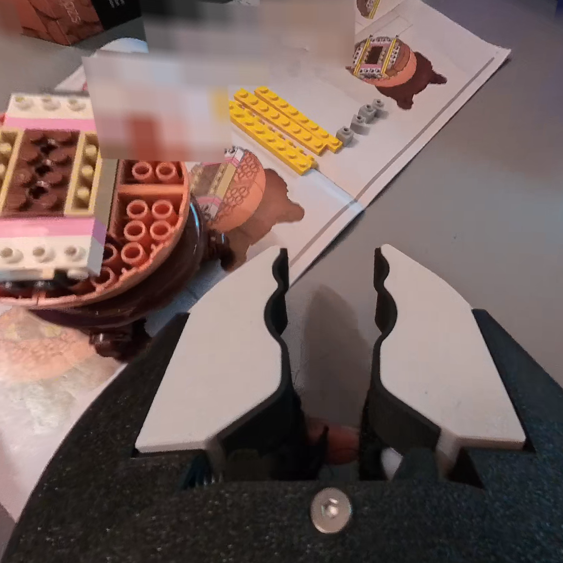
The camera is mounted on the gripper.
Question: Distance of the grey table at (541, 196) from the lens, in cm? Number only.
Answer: 19.7

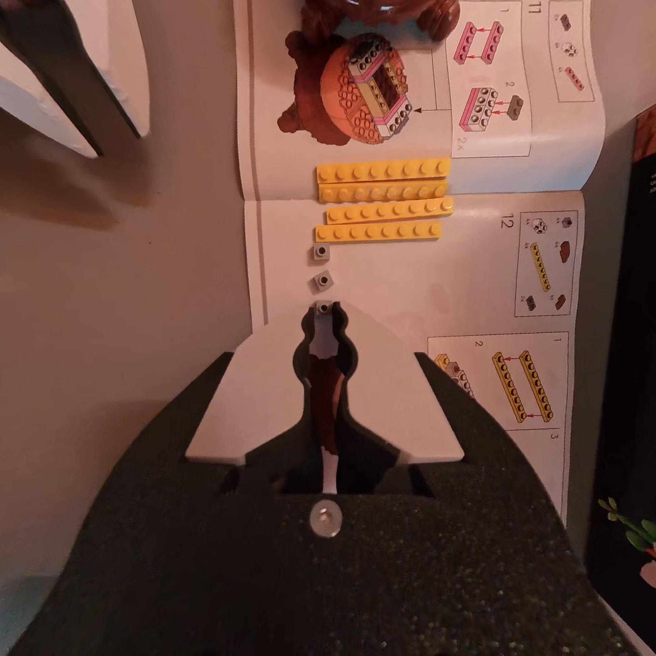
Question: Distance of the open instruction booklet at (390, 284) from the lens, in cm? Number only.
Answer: 14.7

